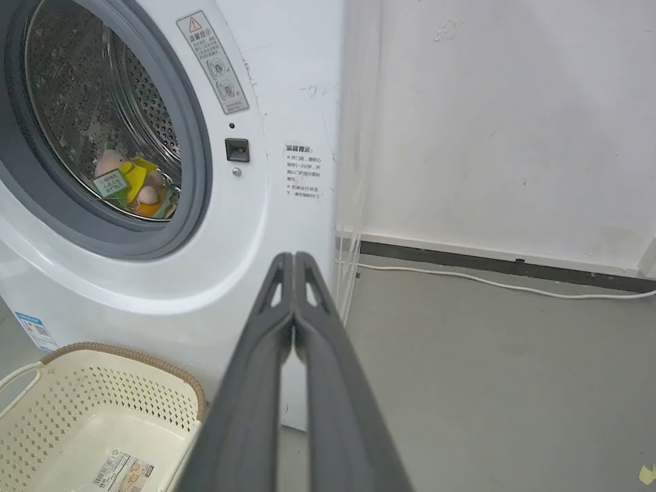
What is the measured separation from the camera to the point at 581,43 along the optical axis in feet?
2.028

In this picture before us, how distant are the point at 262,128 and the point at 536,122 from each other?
0.651 meters

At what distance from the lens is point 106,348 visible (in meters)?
0.493

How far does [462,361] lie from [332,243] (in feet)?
1.676

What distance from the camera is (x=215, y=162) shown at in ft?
1.037

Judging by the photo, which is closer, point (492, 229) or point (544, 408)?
point (544, 408)

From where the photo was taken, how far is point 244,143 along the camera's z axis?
0.297 m

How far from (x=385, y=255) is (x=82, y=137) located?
29.27 inches

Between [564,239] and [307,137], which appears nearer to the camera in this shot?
[307,137]

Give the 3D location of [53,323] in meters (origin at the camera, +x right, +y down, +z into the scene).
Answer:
(-0.491, 0.140, 0.536)

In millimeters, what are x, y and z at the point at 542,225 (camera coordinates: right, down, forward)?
(483, -46, 815)

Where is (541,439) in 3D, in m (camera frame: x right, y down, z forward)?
(0.346, 0.316, 0.578)

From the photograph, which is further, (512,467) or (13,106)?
(512,467)

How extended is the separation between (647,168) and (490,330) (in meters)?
0.440

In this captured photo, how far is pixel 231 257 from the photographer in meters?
0.376

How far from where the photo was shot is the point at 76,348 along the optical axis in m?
0.489

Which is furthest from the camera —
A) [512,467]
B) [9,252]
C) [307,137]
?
[512,467]

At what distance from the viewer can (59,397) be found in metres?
0.491

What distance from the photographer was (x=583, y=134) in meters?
0.698

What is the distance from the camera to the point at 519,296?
844 mm

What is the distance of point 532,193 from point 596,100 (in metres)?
0.202

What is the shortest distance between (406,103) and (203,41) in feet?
1.824

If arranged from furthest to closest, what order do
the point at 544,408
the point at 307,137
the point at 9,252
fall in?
1. the point at 544,408
2. the point at 9,252
3. the point at 307,137
